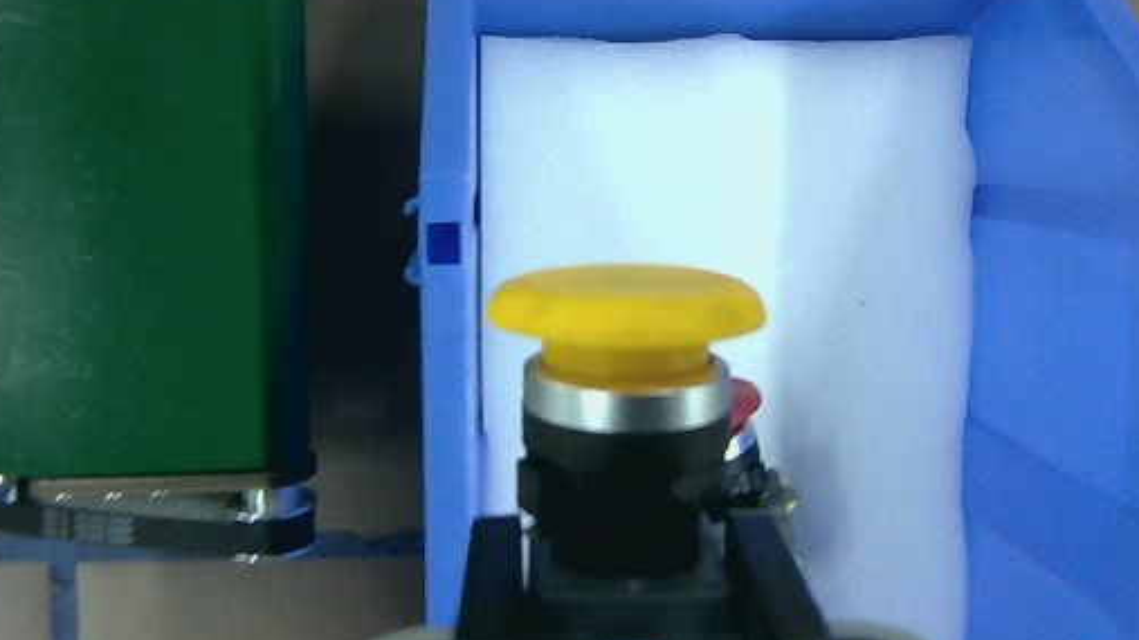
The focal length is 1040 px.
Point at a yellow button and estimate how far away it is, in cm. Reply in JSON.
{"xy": [618, 326], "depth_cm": 14.6}
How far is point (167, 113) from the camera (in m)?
0.308
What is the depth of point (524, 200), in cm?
35.4
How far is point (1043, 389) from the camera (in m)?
0.328
